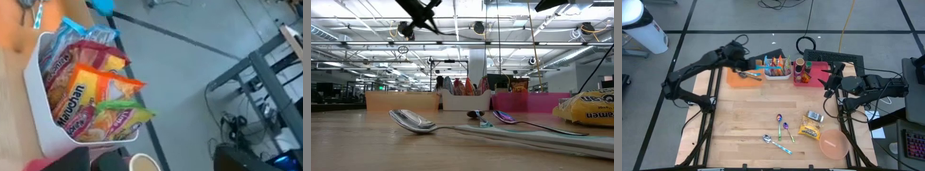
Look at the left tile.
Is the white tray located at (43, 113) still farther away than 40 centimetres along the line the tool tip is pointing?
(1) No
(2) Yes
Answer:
(1) No
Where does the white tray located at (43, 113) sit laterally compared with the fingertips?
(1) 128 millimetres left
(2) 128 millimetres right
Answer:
(1) 128 millimetres left
